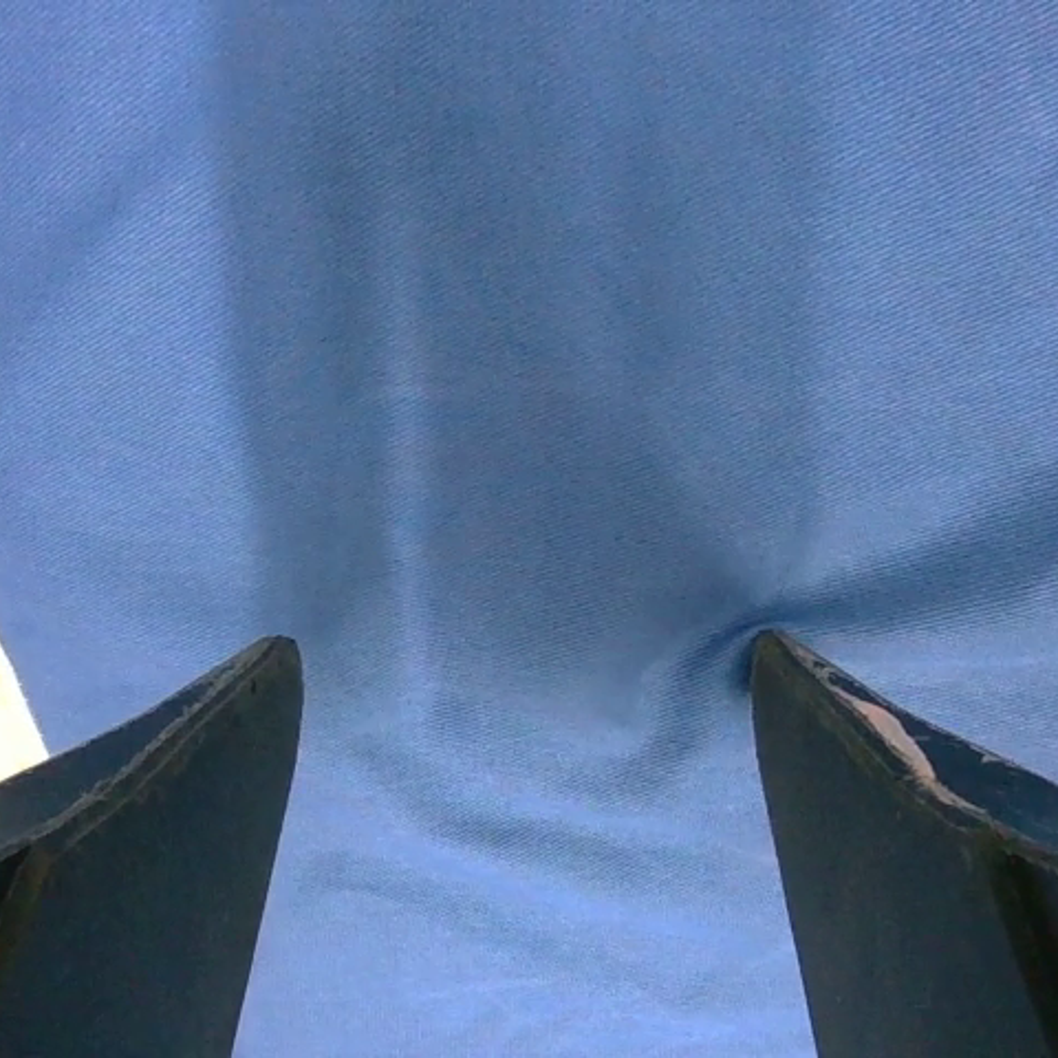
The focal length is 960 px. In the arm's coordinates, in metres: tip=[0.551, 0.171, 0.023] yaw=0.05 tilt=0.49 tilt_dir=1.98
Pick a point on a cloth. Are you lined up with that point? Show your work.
Cloth: at (508, 347)
Where the gripper would land: (529, 626)
Gap right in the image ~ -0.002 m
Gap up in the image ~ 0.047 m
Image right, in the arm's axes = (cos(yaw), sin(yaw)) = (cos(0.05), sin(0.05)) = (0.999, 0.050)
Image up, in the arm's axes = (-sin(yaw), cos(yaw)) = (-0.050, 0.999)
Move = gap right * image right + gap up * image up = -0.002 * (0.999, 0.050) + 0.047 * (-0.050, 0.999) = (-0.004, 0.047) m
Target = tip + move = (0.551, 0.171) + (-0.004, 0.047) = (0.547, 0.218) m
Length of the move = sqrt((-0.004)**2 + 0.047**2) = 0.047 m
Lined up (within 0.02 m)? 0.047 >= 0.02, so no
